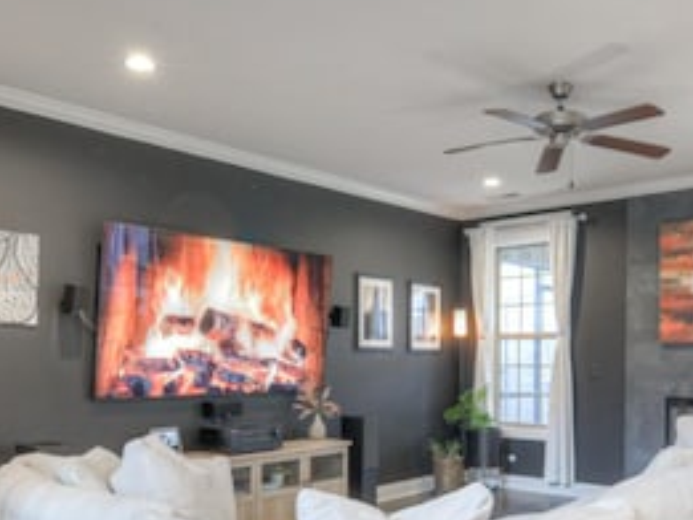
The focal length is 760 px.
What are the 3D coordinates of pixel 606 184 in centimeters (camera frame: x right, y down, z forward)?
(224, -62, 646)

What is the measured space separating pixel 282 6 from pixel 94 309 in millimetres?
2347

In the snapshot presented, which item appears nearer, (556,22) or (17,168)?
(556,22)

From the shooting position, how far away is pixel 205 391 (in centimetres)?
525

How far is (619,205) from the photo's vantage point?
6617 mm

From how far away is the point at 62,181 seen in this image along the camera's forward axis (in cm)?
475

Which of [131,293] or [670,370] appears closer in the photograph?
[131,293]

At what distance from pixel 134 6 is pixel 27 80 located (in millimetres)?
1251

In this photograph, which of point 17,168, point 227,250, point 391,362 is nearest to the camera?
point 17,168

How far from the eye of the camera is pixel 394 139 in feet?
17.2

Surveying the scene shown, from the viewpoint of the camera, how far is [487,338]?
727 cm

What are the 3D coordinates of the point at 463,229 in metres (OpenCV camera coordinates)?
(1.20, -0.28, 7.67)

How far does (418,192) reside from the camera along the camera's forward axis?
22.5 ft

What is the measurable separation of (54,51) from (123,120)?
1.08 m

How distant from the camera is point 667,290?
617cm

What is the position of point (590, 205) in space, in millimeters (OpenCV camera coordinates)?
(2220, -465, 6799)

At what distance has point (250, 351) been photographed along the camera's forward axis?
5.51m

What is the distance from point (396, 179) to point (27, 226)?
2944 mm

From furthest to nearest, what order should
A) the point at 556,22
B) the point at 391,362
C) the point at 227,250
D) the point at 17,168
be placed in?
1. the point at 391,362
2. the point at 227,250
3. the point at 17,168
4. the point at 556,22

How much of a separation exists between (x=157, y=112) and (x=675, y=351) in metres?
4.38

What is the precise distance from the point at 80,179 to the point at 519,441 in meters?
4.49

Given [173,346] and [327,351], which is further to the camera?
[327,351]

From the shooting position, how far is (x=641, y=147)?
13.3ft
